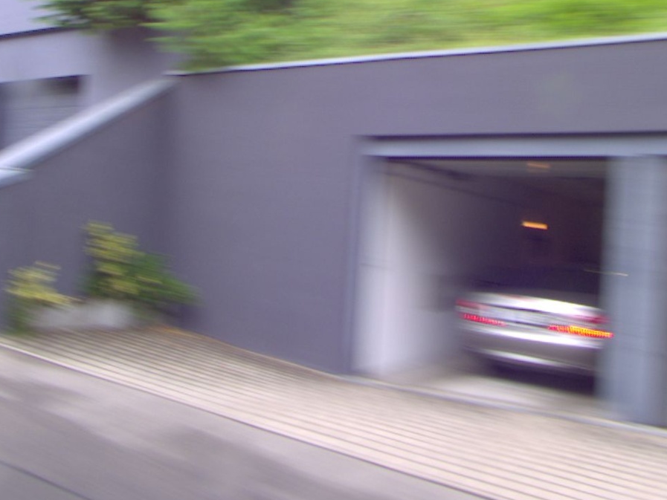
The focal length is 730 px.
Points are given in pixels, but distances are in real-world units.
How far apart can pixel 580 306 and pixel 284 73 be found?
4.00 meters

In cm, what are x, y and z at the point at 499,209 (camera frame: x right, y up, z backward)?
(257, 61, -1122)

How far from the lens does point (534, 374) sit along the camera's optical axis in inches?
332

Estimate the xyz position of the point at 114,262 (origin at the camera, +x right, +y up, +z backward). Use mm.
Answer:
(-2376, -129, -8187)

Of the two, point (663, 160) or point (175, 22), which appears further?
point (175, 22)

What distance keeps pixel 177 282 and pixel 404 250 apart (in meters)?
2.65

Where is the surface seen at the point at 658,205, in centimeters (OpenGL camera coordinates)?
(281, 37, -617)

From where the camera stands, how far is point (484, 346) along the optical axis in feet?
25.5

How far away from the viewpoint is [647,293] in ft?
20.2

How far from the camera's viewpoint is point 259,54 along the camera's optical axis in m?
8.90

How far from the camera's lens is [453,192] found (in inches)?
384

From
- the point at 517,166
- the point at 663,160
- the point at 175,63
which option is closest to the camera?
the point at 663,160

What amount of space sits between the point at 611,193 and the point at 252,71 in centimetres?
696

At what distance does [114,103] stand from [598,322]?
5839 mm

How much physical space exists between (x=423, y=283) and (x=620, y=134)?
11.3 ft

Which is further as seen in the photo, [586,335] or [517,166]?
[517,166]

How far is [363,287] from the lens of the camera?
7664mm

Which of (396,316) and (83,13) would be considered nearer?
(396,316)

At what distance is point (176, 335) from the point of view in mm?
8448

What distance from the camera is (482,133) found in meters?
6.94

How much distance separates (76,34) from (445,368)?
7.01m

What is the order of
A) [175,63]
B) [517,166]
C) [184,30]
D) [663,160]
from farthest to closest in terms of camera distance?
[175,63], [184,30], [517,166], [663,160]

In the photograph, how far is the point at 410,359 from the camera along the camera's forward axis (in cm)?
887
